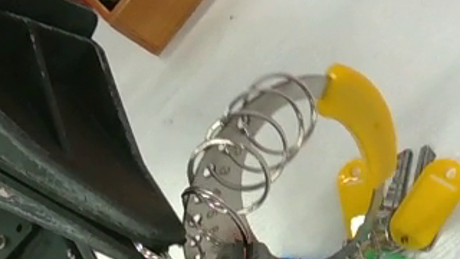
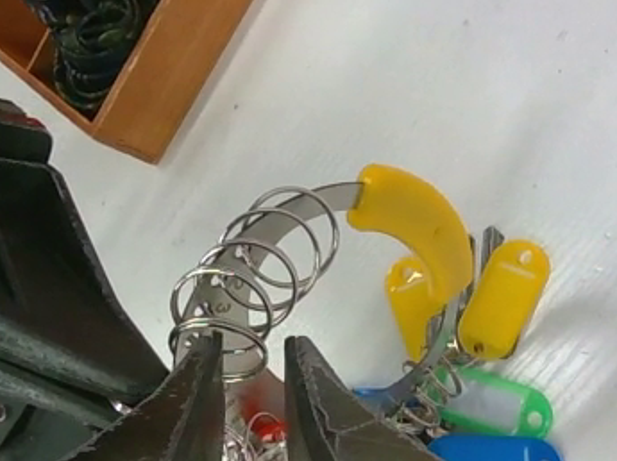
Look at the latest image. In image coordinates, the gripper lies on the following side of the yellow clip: left.
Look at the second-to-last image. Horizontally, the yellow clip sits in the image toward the right.
